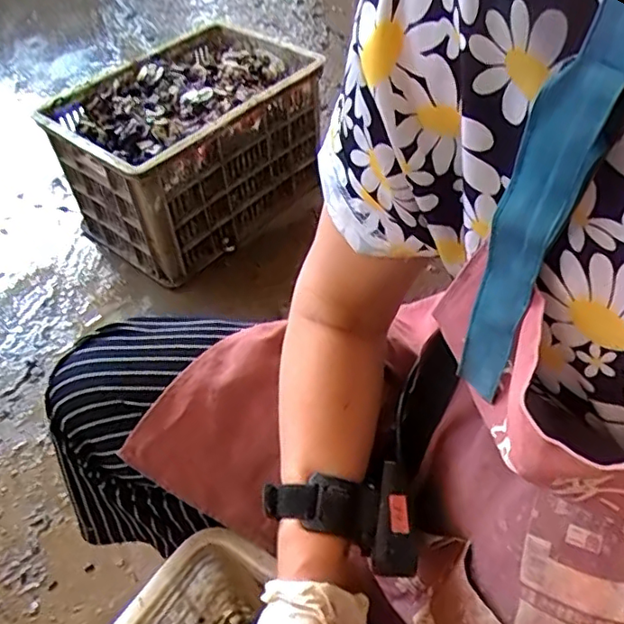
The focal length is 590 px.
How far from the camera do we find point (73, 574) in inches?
31.29

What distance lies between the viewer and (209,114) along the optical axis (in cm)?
110.6

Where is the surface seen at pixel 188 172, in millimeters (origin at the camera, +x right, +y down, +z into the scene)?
(-218, -247, 1048)

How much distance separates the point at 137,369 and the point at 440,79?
0.33 meters

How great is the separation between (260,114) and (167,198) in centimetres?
24.7

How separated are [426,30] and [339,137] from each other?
96mm

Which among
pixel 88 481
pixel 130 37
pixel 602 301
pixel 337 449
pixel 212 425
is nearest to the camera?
pixel 602 301

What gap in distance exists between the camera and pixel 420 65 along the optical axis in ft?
0.86

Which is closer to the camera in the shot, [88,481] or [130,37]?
[88,481]

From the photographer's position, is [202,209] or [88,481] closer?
[88,481]

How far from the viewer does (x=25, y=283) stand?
1.19 meters

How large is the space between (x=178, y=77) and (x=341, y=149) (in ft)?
3.26

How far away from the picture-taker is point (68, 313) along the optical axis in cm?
113.2

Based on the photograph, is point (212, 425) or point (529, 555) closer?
point (529, 555)

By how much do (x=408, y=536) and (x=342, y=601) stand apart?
0.06 metres

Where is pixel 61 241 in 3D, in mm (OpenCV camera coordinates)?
(-534, -151, 1263)

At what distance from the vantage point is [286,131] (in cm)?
120.1

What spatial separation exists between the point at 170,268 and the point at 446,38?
93.0 centimetres

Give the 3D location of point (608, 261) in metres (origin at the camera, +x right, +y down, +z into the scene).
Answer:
(0.120, -0.020, 0.239)

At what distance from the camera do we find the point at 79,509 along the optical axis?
0.57 meters

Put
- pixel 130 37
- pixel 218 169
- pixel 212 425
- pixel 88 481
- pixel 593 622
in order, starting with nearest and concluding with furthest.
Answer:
pixel 593 622 < pixel 212 425 < pixel 88 481 < pixel 218 169 < pixel 130 37

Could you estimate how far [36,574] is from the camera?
2.618 feet

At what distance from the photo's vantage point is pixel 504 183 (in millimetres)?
257
